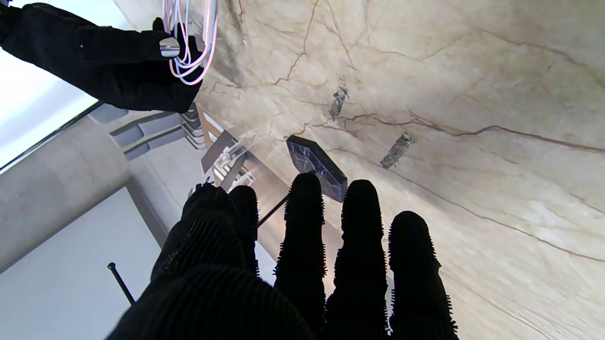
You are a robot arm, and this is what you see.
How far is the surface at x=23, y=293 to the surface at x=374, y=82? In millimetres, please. 874 mm
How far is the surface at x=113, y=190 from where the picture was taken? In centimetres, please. 72.1 cm
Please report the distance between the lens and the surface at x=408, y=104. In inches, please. 5.4 in
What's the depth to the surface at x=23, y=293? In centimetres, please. 58.9 cm
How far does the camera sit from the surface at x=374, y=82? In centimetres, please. 14.5 cm
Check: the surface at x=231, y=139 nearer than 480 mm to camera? No
